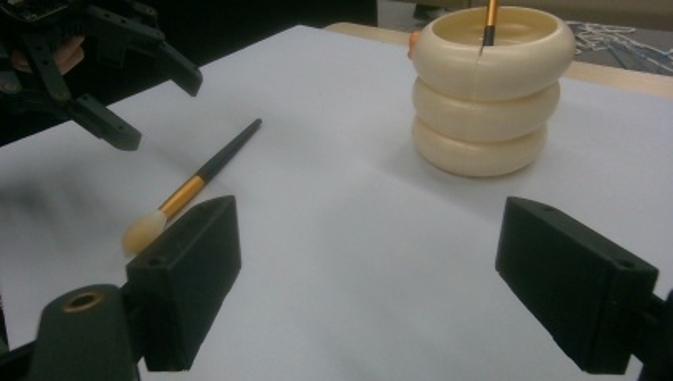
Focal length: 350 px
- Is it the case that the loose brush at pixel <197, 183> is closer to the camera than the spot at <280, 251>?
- No.
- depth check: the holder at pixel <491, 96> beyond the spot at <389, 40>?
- No.
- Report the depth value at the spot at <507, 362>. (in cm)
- About 16.6cm from the camera.
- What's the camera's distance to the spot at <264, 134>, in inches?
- 14.0in or so.
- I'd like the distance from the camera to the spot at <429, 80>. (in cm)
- Approximately 23.3cm.
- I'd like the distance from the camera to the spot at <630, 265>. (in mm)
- 63mm.
